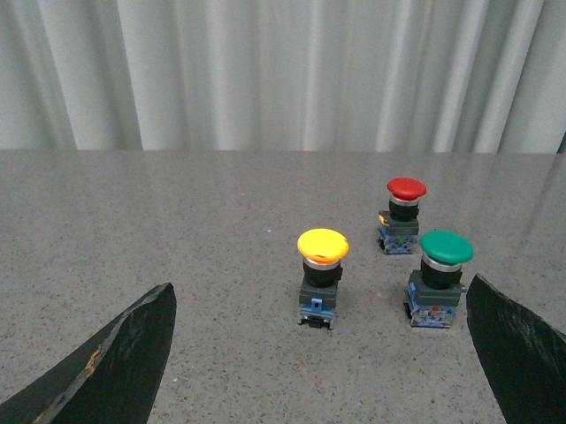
Q: Ranking the green button located at [439, 277] and the spot at pixel [80, 243] by distance from the camera, which comes out farther?
A: spot at pixel [80, 243]
Q: How far do you reckon the green button located at [439, 277] is from the spot at pixel [352, 384] (inches)?
A: 4.1
Q: What is the distance between the red button located at [404, 213] and the yellow button located at [323, 270], measured point to point (inches)?
A: 5.5
Q: checking depth order, the yellow button located at [323, 270] or the red button located at [404, 213] nearer the camera?
A: yellow button
Q: Which sits further from the lens, the spot at pixel [352, 384] or the spot at pixel [447, 109]?
A: spot at pixel [447, 109]
Q: What's the depth to the spot at pixel [336, 281] (inches)?
A: 11.0
Q: how far past the spot at pixel [269, 388] is the spot at pixel [321, 50], depth-wise
Report lengths in inches.
A: 13.4
Q: Please report the distance between the lens and the spot at pixel [281, 75]. Report lengths in inches.
A: 24.3
